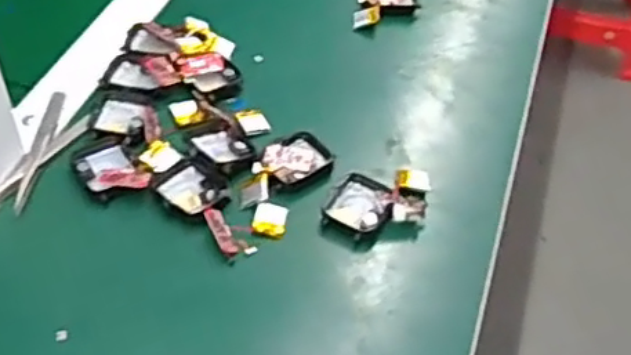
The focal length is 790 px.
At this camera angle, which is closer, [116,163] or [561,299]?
[116,163]

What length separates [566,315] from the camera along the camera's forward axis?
1.31m

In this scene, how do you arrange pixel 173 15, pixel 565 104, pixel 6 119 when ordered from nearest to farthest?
pixel 6 119
pixel 173 15
pixel 565 104

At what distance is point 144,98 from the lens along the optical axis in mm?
555

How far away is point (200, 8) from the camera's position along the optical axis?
0.63 metres

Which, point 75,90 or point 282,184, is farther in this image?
point 75,90

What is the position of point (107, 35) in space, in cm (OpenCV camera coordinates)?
(-15.5, -10.6, 60.2)

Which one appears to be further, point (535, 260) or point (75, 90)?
point (535, 260)

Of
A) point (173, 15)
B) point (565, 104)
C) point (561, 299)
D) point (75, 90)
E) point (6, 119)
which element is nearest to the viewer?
point (6, 119)

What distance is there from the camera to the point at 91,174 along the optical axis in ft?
1.66

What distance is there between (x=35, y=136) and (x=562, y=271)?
103.5 cm

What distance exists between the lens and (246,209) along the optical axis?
494 mm

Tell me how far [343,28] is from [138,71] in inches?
6.47

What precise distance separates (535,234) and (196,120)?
97.3 cm

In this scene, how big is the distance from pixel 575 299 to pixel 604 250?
10.5cm

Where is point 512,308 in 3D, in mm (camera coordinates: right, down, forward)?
(313, 208, 1241)

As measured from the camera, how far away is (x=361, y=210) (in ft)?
1.62

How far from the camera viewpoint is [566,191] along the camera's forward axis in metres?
1.45

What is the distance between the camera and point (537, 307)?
1319mm

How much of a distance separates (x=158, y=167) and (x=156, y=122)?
4.3cm

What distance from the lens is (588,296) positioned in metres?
1.32

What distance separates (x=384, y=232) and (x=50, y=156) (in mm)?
218

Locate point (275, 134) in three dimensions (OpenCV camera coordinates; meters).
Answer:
(-0.027, -0.029, 0.539)
